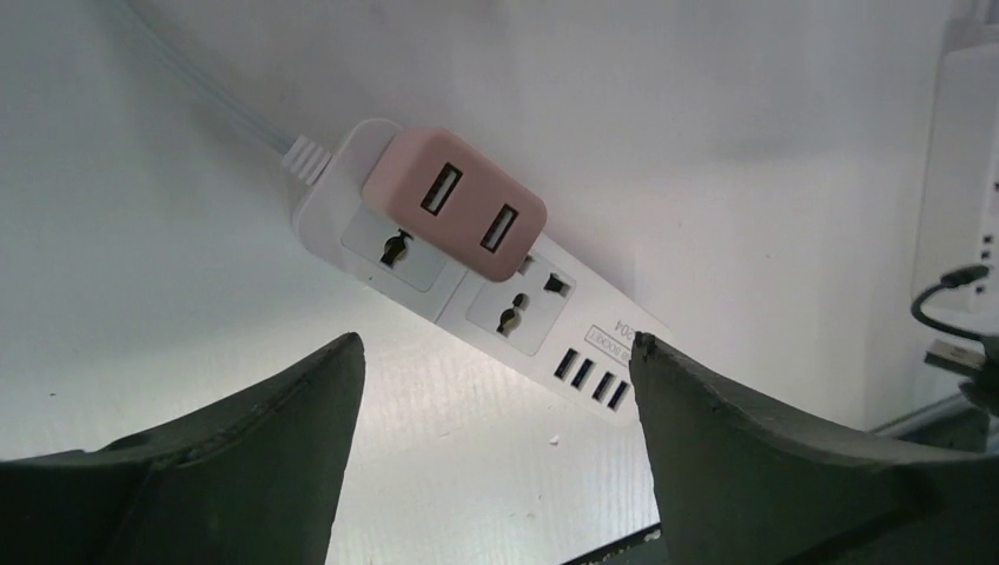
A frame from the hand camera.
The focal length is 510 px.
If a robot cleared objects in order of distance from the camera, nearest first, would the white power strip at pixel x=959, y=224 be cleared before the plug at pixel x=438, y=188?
no
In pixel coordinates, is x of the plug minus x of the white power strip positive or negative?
negative
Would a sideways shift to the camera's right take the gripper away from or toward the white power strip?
toward
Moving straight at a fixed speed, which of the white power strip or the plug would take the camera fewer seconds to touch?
the plug
